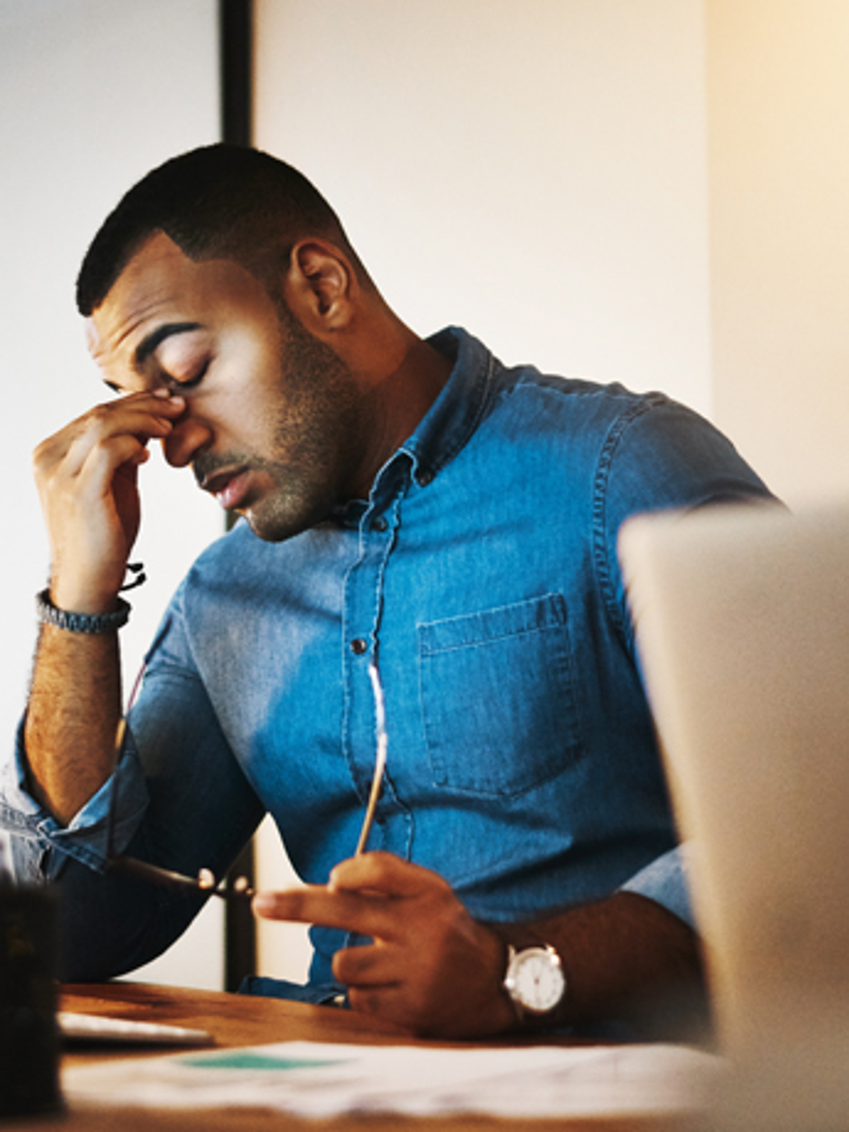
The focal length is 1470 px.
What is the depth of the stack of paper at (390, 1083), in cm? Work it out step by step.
Edges: (64, 1079), (712, 1079)
True size ≈ 30.7 cm
Size in the image = 712 − 64 = 648 px
Distance from the camera = focal length × true size ÷ size in the image = 1470 × 30.7 ÷ 648 = 69.6 cm
